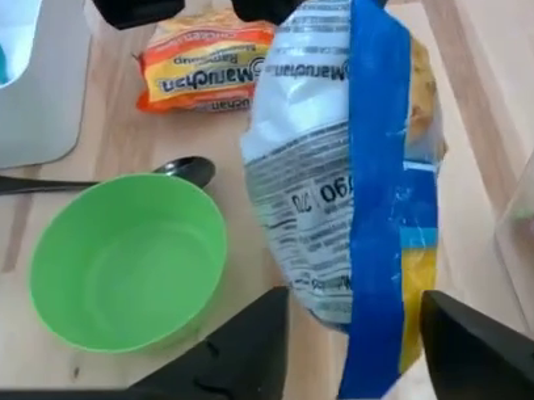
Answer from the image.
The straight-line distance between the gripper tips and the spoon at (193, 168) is 0.233 m.
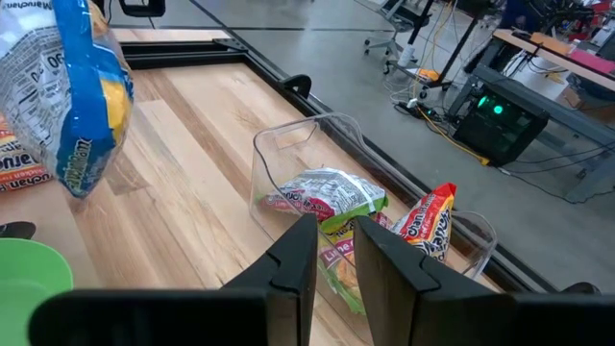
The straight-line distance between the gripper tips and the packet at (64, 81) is 0.165 m.
